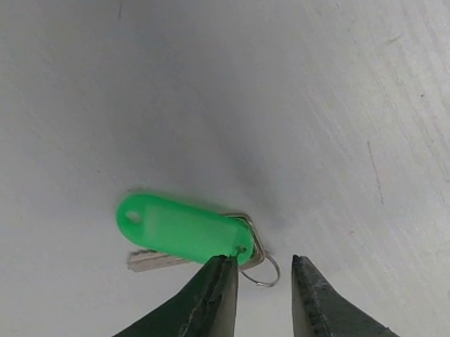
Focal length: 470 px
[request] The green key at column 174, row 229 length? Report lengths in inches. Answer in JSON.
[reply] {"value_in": 2.0}
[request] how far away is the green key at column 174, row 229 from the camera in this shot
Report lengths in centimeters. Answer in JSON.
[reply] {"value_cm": 16.3}
